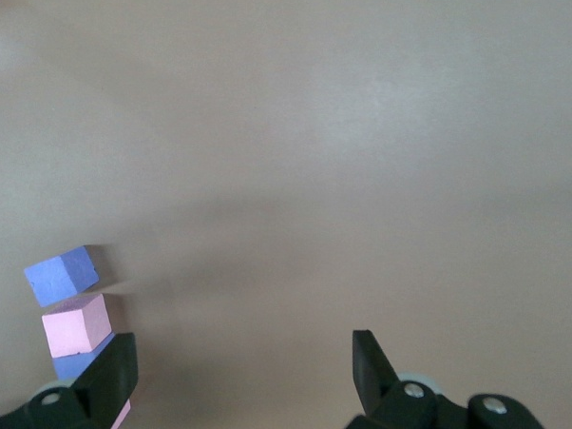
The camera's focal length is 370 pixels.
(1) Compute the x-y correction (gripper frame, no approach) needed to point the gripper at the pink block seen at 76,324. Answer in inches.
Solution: 9.7 to the left, 5.6 down
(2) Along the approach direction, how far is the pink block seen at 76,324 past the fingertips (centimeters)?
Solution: 31.5
